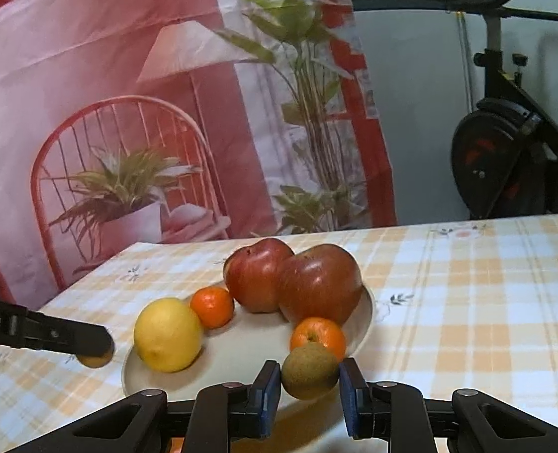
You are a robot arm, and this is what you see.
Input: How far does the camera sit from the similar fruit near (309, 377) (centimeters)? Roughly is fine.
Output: 12 cm
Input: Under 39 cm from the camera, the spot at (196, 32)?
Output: No
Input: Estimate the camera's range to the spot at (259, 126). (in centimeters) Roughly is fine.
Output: 86 cm
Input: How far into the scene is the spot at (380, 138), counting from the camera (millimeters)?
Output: 1010 mm
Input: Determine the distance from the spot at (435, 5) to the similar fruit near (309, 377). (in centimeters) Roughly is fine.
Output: 177 cm
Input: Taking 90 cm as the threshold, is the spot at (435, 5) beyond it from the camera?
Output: Yes
